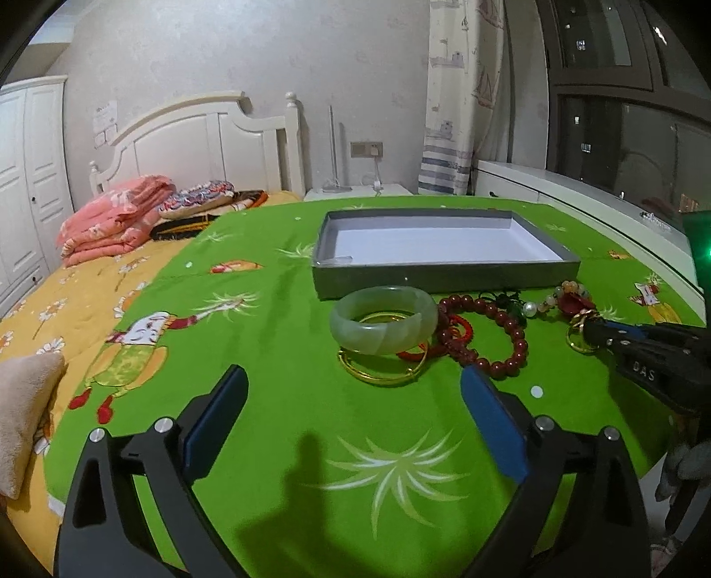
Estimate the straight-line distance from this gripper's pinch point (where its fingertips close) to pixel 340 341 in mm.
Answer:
45

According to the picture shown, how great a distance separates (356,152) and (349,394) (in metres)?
1.436

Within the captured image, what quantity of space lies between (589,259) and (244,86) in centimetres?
161.7

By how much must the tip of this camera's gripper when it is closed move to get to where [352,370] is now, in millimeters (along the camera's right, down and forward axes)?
(-1, 15, 42)

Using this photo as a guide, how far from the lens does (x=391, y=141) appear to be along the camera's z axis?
4.326 ft

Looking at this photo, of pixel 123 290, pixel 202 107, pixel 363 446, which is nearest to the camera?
pixel 363 446

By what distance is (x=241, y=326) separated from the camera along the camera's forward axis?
0.713 feet

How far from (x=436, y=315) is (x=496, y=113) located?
107.0 cm

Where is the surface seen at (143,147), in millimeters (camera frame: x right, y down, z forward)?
(-1275, -879, 1112)

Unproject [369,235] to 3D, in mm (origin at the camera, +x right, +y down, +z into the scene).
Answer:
(20, -76, 359)

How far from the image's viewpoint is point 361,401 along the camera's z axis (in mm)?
156

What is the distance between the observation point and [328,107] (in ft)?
3.915

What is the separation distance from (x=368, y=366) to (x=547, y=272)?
0.683 feet

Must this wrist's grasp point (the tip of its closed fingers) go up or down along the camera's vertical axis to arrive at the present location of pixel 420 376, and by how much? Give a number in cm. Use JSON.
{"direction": "down", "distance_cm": 2.0}

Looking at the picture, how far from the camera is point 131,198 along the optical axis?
3.040 ft

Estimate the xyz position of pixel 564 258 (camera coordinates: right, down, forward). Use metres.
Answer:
(0.250, -0.041, 0.255)

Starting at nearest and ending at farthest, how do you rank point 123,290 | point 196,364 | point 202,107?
point 196,364 < point 123,290 < point 202,107

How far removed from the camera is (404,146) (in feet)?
4.384

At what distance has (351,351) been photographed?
0.628 feet

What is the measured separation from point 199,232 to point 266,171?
0.577 metres

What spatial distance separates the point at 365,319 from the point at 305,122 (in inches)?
54.93

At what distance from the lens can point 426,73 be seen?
110.0 cm

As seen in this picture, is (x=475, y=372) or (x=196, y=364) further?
(x=196, y=364)

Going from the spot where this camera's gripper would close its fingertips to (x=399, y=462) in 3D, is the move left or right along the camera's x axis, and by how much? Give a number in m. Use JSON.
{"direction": "right", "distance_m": 0.023}

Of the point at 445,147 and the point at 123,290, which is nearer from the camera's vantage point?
the point at 123,290

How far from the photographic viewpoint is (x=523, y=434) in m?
0.062
